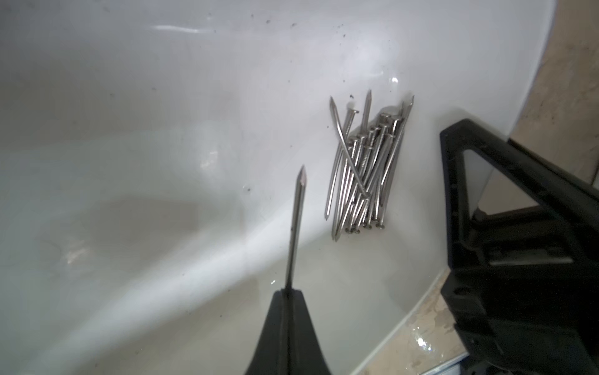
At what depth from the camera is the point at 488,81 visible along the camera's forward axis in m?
0.103

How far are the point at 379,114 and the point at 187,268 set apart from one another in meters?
0.156

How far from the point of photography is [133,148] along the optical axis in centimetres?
10.8

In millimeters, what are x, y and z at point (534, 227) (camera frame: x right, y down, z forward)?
(117, 20, 100)

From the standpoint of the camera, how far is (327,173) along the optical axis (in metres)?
0.147

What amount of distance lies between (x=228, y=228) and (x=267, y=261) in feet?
0.124

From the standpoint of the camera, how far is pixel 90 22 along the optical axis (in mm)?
92

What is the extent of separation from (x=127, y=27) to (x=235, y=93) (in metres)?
0.052

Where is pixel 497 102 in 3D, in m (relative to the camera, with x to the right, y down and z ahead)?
(0.102, -0.037, 0.103)

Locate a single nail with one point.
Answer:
(297,220)

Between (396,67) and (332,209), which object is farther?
(332,209)

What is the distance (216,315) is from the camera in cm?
14.7

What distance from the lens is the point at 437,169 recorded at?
0.442 feet

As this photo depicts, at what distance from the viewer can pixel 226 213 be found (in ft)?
0.429

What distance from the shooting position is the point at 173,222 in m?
0.122

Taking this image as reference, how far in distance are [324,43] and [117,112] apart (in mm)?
112

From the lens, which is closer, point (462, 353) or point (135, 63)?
point (135, 63)

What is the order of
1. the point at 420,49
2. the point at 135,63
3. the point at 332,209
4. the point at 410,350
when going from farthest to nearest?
the point at 410,350 > the point at 332,209 > the point at 420,49 > the point at 135,63
